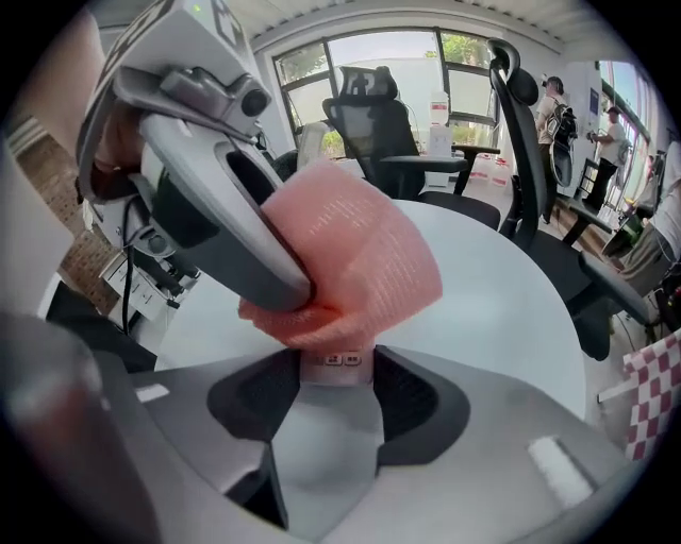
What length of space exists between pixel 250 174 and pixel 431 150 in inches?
98.02

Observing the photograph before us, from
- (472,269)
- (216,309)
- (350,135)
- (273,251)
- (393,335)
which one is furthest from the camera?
(350,135)

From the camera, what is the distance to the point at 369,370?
0.230 feet

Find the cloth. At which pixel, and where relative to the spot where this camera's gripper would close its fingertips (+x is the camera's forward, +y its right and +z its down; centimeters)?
(351, 267), offset (-3.3, 1.3, -5.5)

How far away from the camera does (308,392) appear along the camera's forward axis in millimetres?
98

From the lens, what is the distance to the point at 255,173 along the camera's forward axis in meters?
0.10

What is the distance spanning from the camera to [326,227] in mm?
71

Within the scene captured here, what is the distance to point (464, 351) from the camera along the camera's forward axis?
0.10m

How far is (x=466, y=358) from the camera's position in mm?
91

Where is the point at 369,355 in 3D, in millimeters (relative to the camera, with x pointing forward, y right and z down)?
(73, 15, 42)

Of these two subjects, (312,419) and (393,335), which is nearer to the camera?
(312,419)

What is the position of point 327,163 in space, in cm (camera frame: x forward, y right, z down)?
(7.0, -0.6, -5.2)

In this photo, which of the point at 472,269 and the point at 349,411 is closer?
the point at 349,411

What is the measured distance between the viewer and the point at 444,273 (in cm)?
14.7

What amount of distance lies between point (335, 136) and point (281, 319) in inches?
125.13

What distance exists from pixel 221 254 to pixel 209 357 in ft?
0.46

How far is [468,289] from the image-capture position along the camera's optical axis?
5.05 inches

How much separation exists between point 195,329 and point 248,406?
0.609ft
